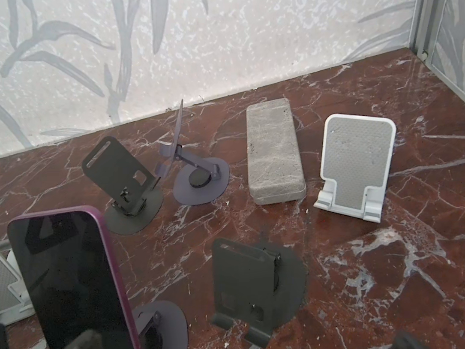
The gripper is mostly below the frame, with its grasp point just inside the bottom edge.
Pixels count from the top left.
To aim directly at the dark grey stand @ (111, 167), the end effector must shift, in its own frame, down.
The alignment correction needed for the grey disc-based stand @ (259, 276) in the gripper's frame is 0.012 m to the right and 0.083 m down.
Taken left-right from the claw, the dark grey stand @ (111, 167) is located 0.162 m to the left.
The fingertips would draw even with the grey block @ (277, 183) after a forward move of 0.237 m.
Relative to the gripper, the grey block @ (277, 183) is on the right.
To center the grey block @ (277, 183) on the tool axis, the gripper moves 0.036 m to the right and 0.066 m down.
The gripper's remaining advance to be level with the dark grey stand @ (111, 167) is 0.254 m.
